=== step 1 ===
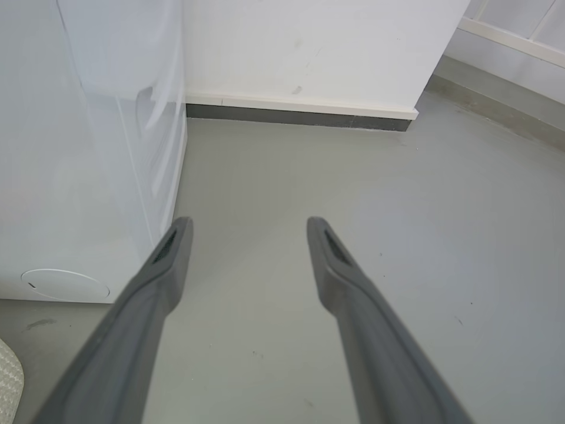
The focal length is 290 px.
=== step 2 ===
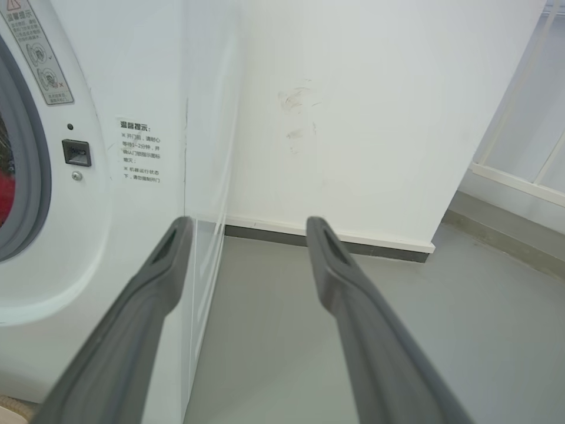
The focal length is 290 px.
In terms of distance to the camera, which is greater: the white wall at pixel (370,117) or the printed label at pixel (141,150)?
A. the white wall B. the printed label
A
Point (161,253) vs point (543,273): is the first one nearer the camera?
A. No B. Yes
B
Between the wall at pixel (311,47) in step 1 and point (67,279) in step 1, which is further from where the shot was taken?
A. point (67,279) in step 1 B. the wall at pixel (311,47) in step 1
B
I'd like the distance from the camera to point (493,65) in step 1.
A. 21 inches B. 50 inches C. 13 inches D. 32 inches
B
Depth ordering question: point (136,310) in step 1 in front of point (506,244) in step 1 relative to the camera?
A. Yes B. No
A
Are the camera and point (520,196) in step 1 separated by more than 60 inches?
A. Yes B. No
B
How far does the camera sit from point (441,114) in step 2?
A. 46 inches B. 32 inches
B
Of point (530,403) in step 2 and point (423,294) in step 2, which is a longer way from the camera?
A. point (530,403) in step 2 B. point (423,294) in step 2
B
